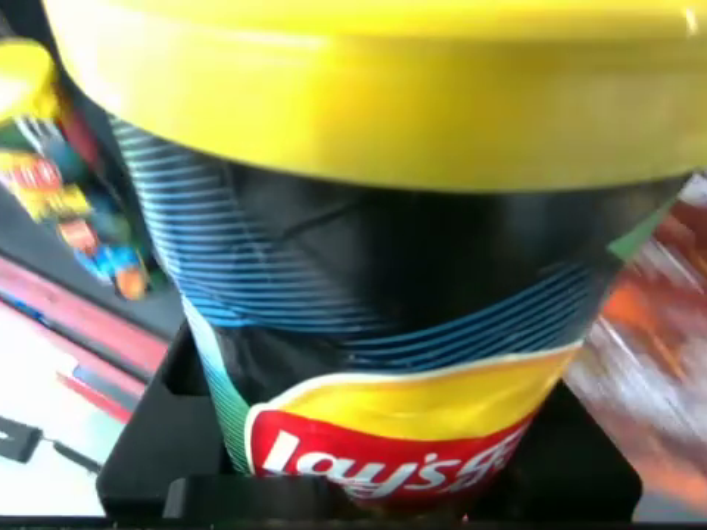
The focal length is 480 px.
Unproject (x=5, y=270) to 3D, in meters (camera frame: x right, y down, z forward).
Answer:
(-0.343, 0.005, 0.442)

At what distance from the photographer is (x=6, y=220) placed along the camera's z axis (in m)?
0.464

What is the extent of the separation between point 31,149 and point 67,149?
0.020 m

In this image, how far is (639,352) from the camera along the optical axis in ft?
0.923

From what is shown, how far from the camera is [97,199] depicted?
0.317m

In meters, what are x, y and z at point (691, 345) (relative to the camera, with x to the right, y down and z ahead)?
(0.170, 0.041, 0.261)

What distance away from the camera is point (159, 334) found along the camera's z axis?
386 millimetres

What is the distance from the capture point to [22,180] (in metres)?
0.284

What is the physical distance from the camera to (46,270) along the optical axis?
42.7 centimetres

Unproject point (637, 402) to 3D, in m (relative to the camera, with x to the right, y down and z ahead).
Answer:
(0.177, 0.087, 0.321)

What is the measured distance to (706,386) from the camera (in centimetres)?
28.6

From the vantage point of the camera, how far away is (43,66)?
0.257 meters

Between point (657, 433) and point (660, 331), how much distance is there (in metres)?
0.105

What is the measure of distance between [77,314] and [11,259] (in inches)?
3.70

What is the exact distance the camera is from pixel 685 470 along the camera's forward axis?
31.3 cm
